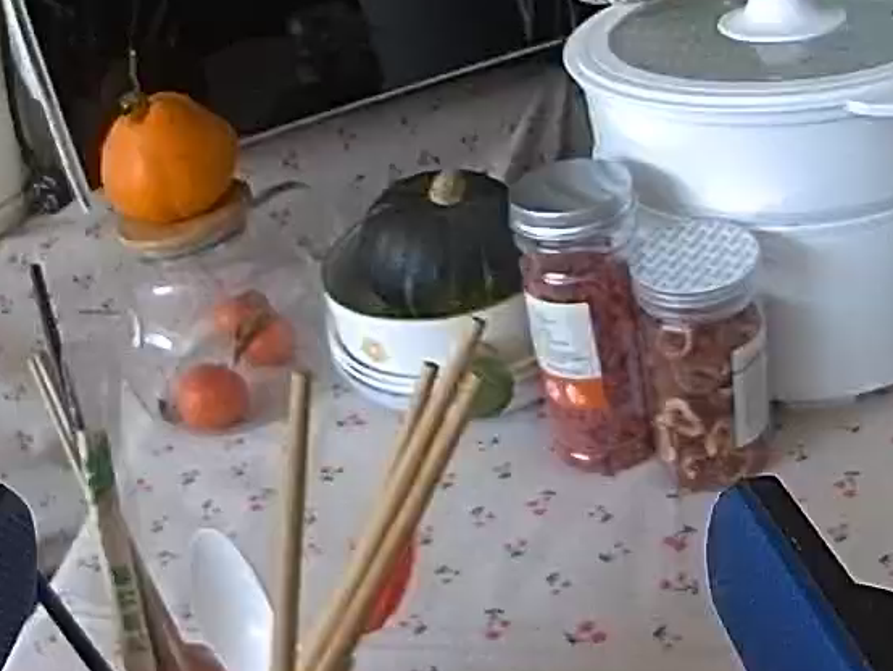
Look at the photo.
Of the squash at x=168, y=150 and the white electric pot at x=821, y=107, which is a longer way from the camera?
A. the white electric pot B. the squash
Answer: B
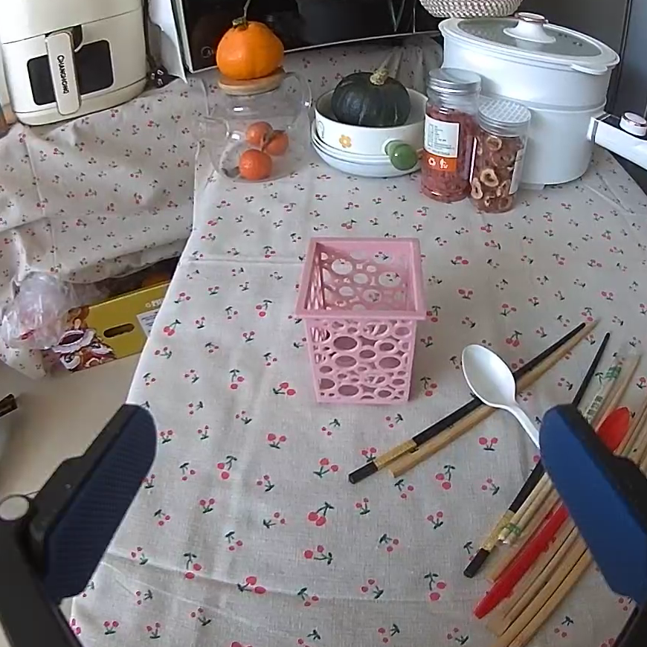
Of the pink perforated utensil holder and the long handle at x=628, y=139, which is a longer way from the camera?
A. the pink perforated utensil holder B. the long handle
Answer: B
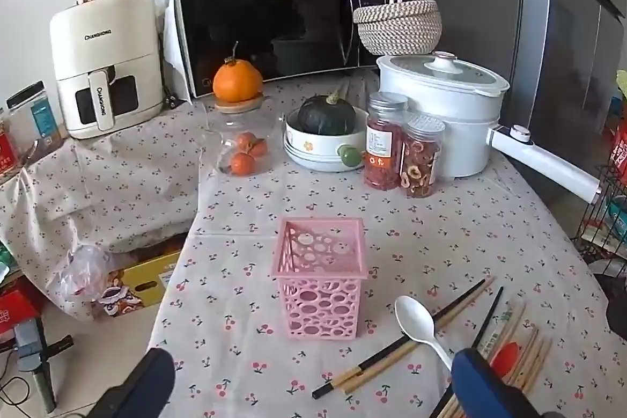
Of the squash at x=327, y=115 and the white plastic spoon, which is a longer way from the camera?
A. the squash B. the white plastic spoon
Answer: A
